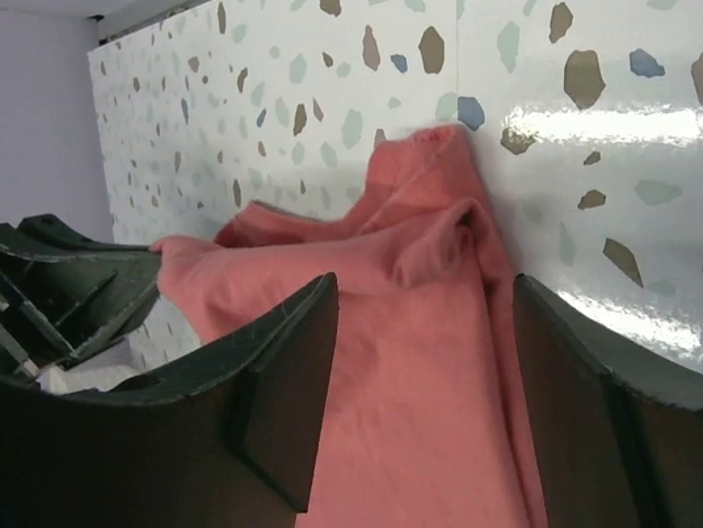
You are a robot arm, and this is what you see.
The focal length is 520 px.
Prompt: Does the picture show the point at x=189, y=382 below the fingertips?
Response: yes

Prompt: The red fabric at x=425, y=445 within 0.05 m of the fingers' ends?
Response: no

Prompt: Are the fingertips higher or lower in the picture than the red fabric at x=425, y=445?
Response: higher

